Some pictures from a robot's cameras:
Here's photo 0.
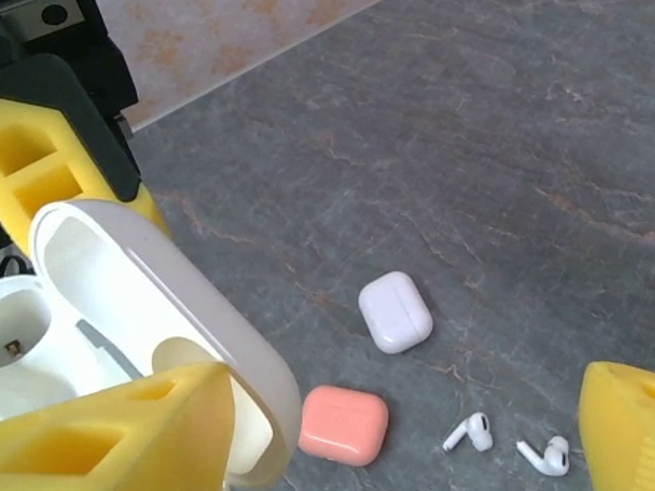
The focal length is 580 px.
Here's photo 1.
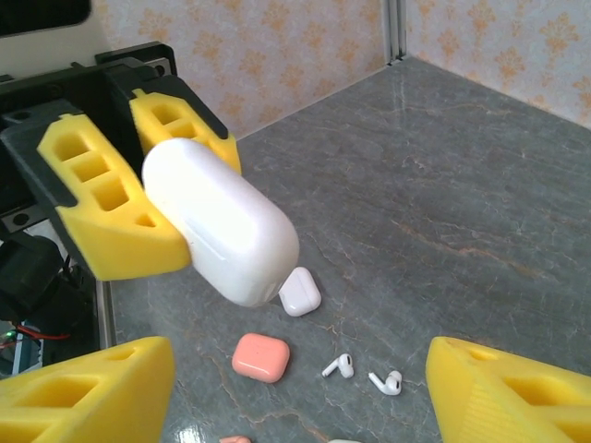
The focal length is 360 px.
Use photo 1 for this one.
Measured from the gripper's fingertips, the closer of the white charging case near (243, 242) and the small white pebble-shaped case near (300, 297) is the white charging case.
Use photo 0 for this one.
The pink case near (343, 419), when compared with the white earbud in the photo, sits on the left.
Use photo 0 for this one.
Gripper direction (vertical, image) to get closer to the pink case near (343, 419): down.
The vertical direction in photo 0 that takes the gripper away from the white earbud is up.
